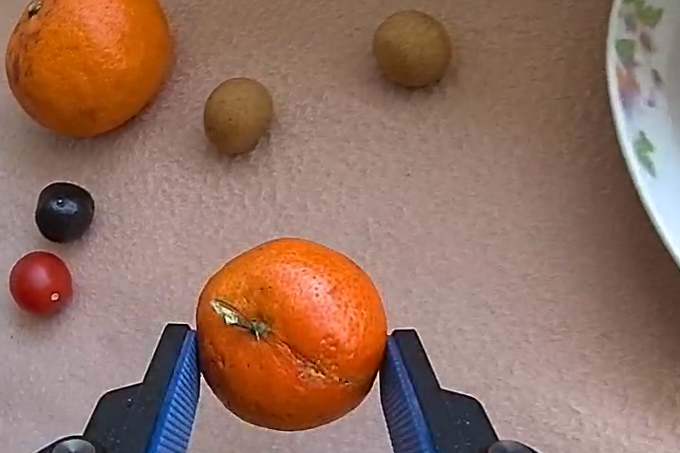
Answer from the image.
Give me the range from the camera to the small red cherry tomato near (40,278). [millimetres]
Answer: 202
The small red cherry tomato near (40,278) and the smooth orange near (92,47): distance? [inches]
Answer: 3.4
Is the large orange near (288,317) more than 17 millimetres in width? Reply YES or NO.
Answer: YES.
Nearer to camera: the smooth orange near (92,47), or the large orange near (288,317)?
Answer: large orange
